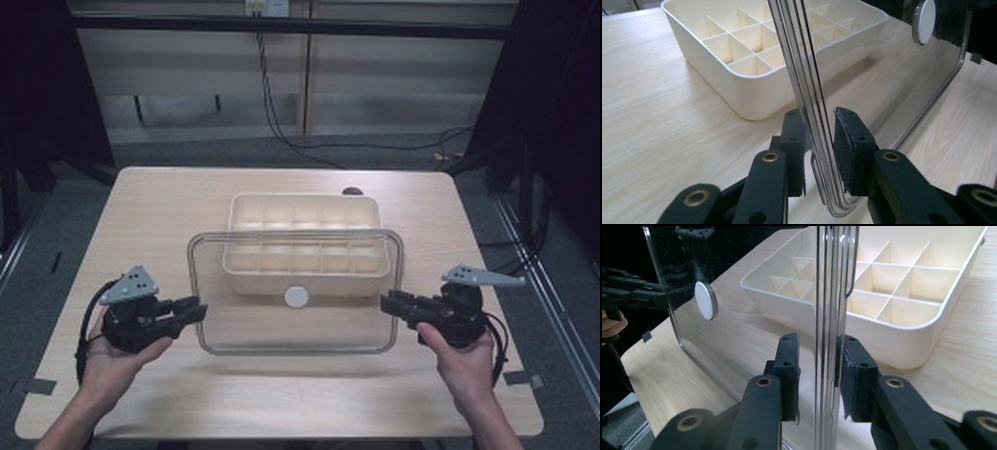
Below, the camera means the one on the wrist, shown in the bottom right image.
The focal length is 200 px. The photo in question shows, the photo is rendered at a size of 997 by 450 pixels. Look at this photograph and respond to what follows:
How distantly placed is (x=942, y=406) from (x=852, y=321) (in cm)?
11.5

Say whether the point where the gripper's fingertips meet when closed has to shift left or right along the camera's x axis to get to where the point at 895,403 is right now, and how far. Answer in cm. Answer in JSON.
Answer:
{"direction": "right", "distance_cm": 2.0}

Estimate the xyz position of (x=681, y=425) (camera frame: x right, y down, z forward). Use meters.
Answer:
(-0.033, 0.024, 0.056)

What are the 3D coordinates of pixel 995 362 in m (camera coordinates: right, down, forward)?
(0.194, 0.025, 0.199)

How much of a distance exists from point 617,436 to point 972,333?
1.687 metres

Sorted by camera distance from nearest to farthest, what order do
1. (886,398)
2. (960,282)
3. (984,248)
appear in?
(886,398), (960,282), (984,248)

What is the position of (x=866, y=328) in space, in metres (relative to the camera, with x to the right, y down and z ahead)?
(0.066, -0.009, 0.200)

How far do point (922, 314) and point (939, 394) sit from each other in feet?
0.282

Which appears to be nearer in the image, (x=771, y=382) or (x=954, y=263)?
(x=771, y=382)

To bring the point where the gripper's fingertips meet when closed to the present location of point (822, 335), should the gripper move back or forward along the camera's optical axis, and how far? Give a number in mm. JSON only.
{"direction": "back", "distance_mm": 31}

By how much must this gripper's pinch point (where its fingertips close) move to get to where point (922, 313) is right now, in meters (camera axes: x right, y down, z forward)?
(0.128, -0.034, 0.110)

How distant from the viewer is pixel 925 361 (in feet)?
0.731

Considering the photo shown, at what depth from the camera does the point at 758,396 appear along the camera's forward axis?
0.208 feet

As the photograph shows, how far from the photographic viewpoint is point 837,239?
0.225 ft

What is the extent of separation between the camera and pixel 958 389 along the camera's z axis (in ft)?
0.637

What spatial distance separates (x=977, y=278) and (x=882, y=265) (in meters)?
0.127

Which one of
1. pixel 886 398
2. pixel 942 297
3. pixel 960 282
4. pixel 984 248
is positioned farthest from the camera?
pixel 984 248

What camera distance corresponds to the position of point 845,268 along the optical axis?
2.86 inches

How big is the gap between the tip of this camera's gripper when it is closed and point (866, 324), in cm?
10.1

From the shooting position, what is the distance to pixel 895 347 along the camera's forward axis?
19.8 cm

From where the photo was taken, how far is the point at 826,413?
97 millimetres

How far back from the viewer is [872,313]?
271mm

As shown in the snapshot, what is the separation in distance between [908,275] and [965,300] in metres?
0.079

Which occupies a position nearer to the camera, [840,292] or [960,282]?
[840,292]

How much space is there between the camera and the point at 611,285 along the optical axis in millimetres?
287

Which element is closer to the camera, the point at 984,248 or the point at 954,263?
the point at 954,263

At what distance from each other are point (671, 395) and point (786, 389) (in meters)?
0.337
